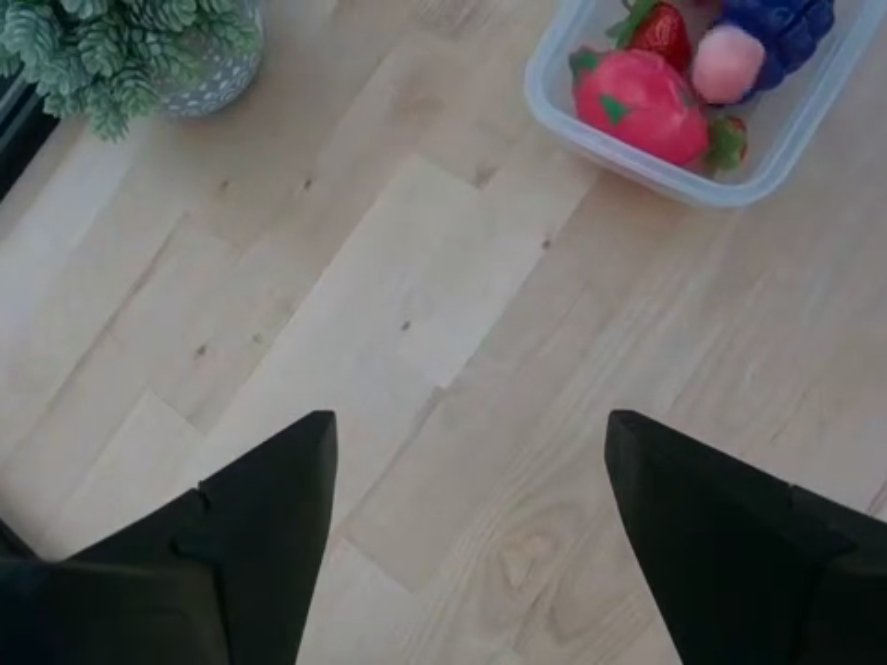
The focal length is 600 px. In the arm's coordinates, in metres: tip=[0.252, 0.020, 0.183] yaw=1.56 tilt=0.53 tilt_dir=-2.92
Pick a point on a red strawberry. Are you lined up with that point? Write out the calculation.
Red strawberry: at (653, 30)
Where the gripper would land: (497, 439)
Offset right in the picture ≈ 0.080 m
Offset up in the picture ≈ 0.195 m
Picture right, in the arm's axes = (cos(yaw), sin(yaw)) = (cos(1.56), sin(1.56)) = (0.011, 1.000)
Picture up, in the arm's axes = (-sin(yaw), cos(yaw)) = (-1.000, 0.011)
Move = offset right · picture right + offset up · picture up = 0.080 · (0.011, 1.000) + 0.195 · (-1.000, 0.011) = (-0.194, 0.082) m
Target = tip + move = (0.252, 0.020) + (-0.194, 0.082) = (0.058, 0.102) m
Length of the move = √((-0.194)² + 0.082²) = 0.211 m
Lined up (within 0.02 m)? 0.211 ≥ 0.02, so no
